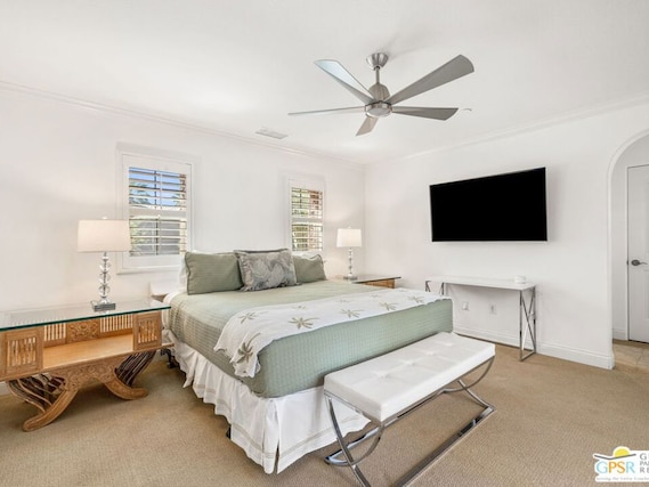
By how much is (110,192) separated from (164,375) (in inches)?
69.0

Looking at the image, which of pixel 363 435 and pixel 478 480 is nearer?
pixel 478 480

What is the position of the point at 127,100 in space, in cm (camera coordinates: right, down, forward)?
(-172, -125, 301)

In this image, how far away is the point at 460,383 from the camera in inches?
99.8

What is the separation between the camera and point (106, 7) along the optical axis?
184cm

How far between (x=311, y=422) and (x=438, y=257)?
3133 millimetres

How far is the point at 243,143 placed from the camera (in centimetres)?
406

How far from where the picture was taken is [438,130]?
3.77 m

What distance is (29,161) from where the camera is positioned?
9.31ft

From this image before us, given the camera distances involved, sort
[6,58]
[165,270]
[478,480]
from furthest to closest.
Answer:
[165,270] > [6,58] > [478,480]

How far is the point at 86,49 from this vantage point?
2.24 metres

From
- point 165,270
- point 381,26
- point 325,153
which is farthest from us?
point 325,153

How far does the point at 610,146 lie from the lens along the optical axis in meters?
3.05

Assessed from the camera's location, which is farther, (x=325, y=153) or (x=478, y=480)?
(x=325, y=153)

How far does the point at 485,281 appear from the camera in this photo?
3.72m

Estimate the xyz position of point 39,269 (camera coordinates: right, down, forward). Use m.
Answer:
(-2.36, 0.22, 2.87)

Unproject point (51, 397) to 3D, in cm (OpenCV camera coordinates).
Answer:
(-184, 104, 233)

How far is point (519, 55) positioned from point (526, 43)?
14 centimetres

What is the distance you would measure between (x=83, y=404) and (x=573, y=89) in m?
4.51

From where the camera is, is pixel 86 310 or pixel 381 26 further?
pixel 86 310

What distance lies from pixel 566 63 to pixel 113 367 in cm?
385

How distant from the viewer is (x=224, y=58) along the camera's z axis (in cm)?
233

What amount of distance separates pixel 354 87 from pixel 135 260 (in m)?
2.62
